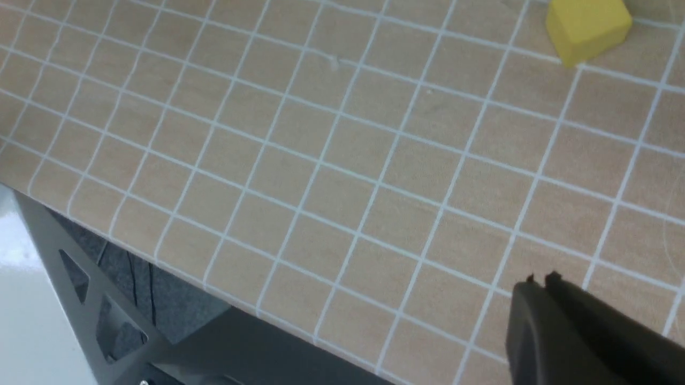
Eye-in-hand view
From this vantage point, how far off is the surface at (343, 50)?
Roughly 363 millimeters from the viewpoint.
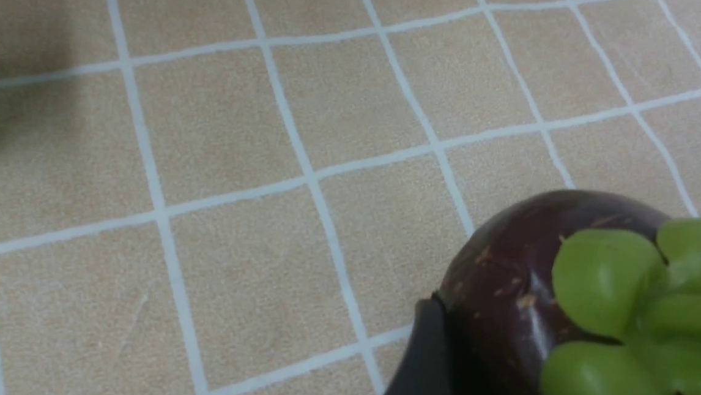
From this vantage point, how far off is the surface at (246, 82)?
Roughly 170 millimeters from the viewpoint.
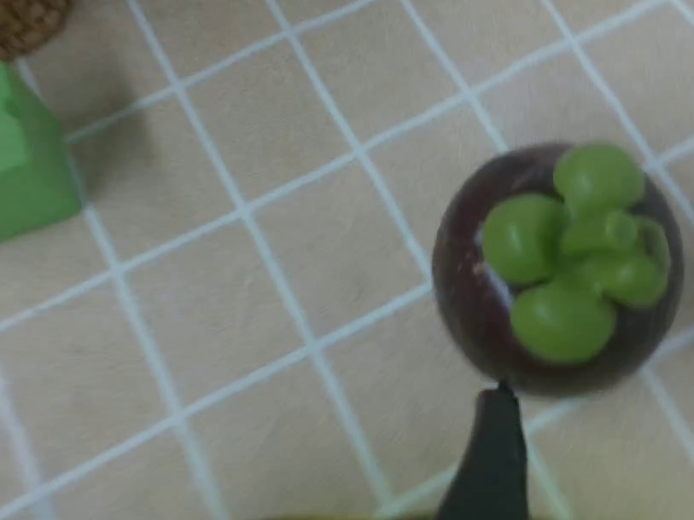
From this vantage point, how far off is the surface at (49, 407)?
Roughly 222 millimeters from the viewpoint.
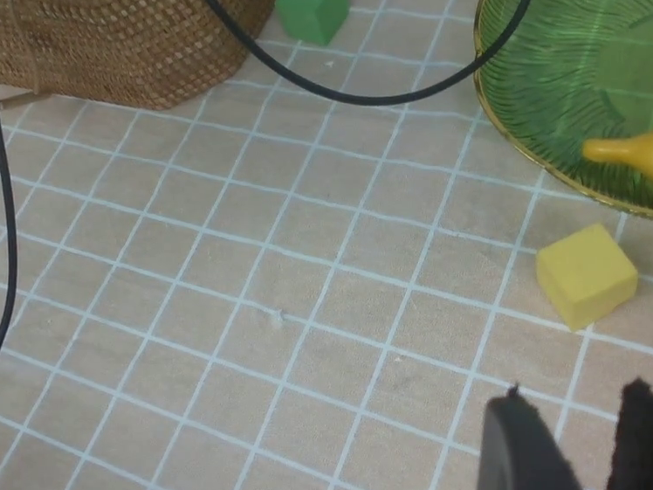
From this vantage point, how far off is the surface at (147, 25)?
Roughly 503 millimeters from the viewpoint.
